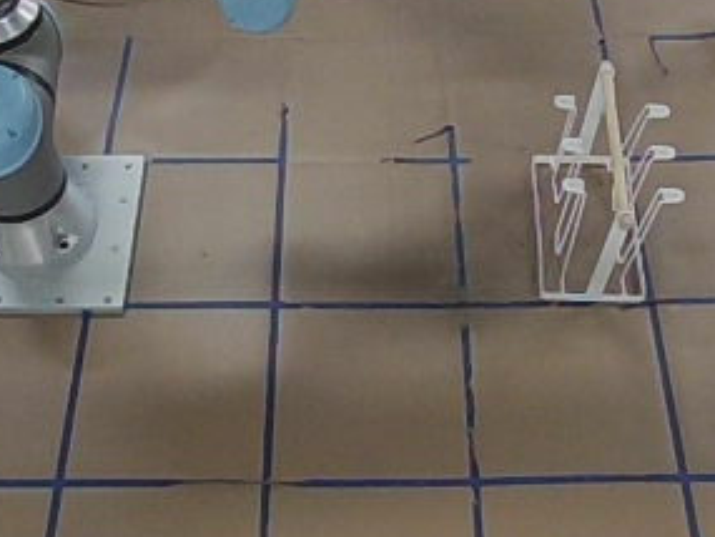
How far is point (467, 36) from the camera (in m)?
1.42
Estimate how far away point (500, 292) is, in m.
1.19
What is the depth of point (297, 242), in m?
1.23
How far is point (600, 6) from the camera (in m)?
1.45
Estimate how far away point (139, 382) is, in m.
1.13
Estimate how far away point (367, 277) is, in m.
1.21
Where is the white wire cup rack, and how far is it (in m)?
(585, 247), 1.202 m
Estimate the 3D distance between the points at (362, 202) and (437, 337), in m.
0.23
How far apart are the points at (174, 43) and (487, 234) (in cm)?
58.2
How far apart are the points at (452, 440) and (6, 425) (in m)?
0.53
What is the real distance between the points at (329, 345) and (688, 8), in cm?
81.5
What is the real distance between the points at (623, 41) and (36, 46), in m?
0.85
